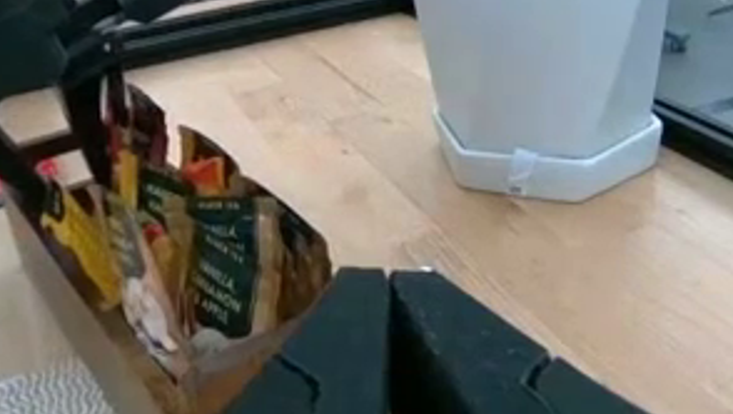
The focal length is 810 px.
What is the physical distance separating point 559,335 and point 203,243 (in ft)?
0.55

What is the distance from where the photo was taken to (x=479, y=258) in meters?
0.41

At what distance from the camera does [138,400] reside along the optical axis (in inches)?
11.76

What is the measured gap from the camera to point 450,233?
43.4 centimetres

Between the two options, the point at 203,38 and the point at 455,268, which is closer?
the point at 455,268

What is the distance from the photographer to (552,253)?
1.352ft

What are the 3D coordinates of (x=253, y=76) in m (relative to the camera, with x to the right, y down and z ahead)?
(-0.096, -0.110, 0.668)

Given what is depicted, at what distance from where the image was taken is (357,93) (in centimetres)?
61.7

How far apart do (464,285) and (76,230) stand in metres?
0.18

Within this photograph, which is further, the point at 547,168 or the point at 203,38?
the point at 203,38

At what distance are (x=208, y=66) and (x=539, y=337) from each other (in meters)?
0.44

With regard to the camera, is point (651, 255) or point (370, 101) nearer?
point (651, 255)

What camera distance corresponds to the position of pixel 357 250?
1.394 ft

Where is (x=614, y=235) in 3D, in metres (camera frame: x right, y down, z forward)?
(0.125, 0.014, 0.422)

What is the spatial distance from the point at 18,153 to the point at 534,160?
0.875 feet

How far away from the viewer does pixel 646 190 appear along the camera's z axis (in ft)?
1.51

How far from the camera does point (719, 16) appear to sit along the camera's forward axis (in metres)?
3.38

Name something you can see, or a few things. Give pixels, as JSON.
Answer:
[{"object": "tray", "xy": [168, 357]}]
